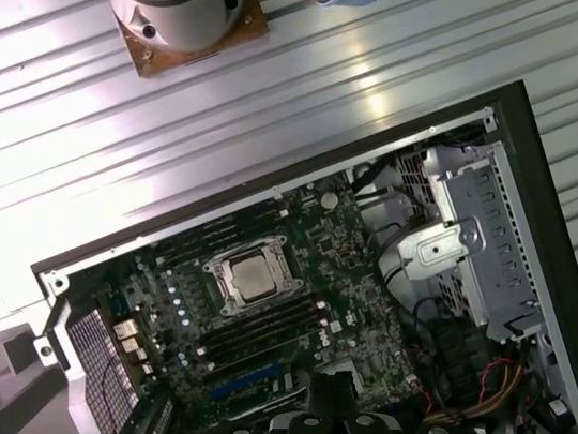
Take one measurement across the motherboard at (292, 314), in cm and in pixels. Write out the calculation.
True size ≈ 29.7 cm
Edges: (144, 370), (382, 281)
Size in pixels = sqrt((382 - 144)^2 + (370 - 281)^2) = 254 px
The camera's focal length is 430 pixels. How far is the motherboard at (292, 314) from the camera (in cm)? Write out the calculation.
Depth = focal length * true size / size in pixels = 430 * 29.7 / 254 = 50.3 cm
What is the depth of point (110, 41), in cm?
48.2
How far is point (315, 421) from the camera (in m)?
0.11
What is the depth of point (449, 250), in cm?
43.2
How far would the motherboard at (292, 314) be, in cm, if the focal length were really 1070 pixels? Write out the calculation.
Depth = focal length * true size / size in pixels = 1070 * 29.7 / 254 = 125.1 cm
